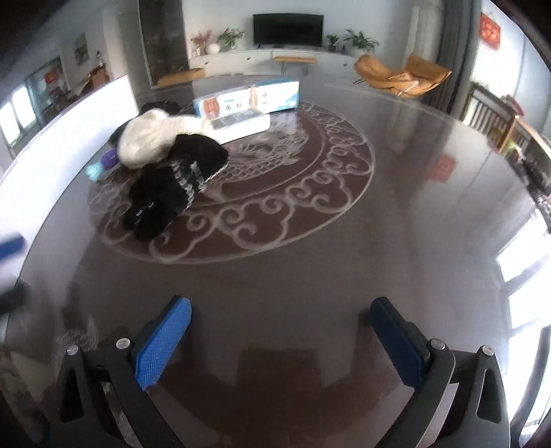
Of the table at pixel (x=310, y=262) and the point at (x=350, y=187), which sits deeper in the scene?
The point at (x=350, y=187)
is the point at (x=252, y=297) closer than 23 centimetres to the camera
Yes
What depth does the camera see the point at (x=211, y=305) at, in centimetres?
11.7 centimetres
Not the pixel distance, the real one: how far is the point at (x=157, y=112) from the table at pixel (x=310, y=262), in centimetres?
20.8 centimetres
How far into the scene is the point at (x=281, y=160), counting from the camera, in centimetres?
19.4 centimetres
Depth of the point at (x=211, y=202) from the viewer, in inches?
6.4 inches
